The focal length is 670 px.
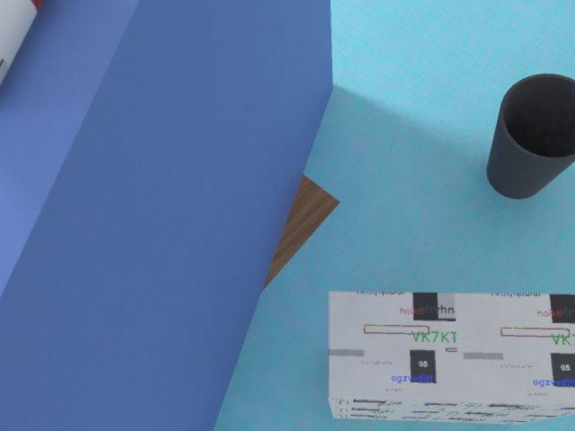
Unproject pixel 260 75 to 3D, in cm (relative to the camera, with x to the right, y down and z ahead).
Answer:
(-1.7, -8.7, 41.7)

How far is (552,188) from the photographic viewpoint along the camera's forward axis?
63.8 cm

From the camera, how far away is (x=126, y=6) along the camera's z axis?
9.38 inches

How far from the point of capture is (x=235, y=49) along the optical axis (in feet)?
1.174

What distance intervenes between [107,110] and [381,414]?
1.152 ft

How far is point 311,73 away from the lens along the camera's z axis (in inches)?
22.27

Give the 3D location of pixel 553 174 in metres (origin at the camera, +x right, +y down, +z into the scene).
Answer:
(0.222, -0.034, 0.566)

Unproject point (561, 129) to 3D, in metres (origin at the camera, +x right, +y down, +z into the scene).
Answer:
(0.240, -0.075, 0.594)

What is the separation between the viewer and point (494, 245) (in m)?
0.624

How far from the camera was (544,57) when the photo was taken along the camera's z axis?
685mm

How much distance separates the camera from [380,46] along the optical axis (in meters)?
0.705

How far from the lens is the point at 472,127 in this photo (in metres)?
0.666

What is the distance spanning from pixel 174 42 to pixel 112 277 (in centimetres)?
10.3

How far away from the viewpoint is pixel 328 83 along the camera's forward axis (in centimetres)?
65.9
